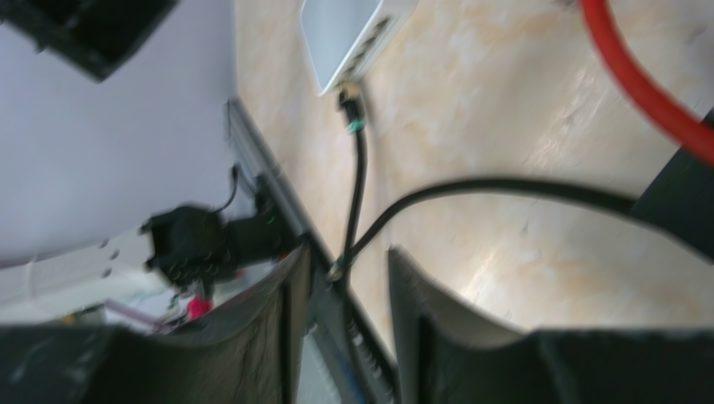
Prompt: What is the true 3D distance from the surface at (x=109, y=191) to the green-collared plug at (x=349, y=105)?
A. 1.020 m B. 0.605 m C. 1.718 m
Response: B

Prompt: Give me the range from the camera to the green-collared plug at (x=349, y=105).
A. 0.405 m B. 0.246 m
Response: B

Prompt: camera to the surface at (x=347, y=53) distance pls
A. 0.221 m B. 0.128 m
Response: A

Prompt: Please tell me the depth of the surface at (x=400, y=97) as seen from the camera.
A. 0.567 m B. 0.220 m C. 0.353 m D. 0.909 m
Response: B

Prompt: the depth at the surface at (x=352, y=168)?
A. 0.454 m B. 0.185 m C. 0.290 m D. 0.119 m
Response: C

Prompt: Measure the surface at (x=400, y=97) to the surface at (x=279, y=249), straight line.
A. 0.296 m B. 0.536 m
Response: A

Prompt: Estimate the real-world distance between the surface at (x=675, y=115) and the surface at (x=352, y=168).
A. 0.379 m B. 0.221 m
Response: B

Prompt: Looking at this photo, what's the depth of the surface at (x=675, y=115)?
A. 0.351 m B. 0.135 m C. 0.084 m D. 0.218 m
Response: C

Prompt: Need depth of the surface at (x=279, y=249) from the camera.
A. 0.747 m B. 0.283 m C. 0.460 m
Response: C

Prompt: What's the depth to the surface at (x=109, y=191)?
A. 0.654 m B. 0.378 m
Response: A

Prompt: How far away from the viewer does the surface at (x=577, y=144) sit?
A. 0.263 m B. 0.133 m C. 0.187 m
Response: B

